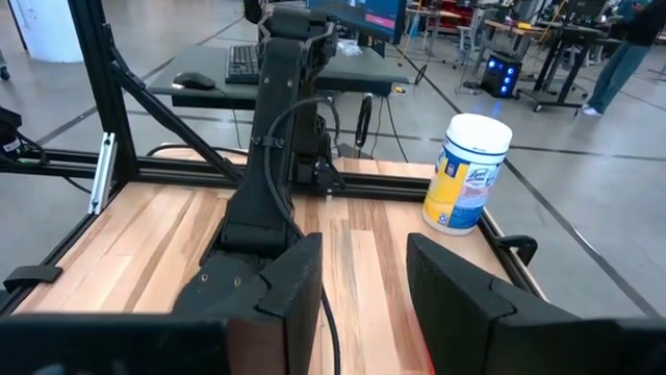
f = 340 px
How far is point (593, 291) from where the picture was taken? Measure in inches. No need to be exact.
Estimated at 69 inches.
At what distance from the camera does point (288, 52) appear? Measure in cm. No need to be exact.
33 centimetres from the camera.
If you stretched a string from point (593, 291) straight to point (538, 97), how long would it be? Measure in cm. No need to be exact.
The distance is about 339 centimetres.
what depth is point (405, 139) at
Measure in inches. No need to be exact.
I'd say 122 inches.
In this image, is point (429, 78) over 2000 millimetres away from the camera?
Yes.
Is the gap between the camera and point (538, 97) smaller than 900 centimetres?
Yes.
